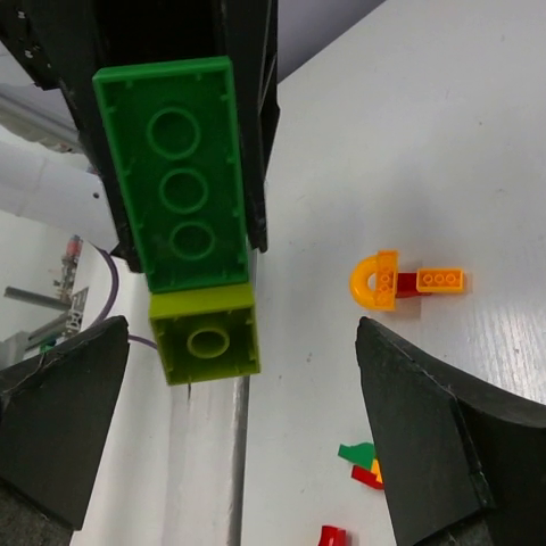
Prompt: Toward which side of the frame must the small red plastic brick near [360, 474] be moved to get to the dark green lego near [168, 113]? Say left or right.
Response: Left

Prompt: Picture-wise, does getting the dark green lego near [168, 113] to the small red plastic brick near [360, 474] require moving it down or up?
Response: Down

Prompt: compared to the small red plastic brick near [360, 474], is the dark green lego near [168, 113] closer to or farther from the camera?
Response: Closer

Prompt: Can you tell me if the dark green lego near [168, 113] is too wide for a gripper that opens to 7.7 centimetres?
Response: No

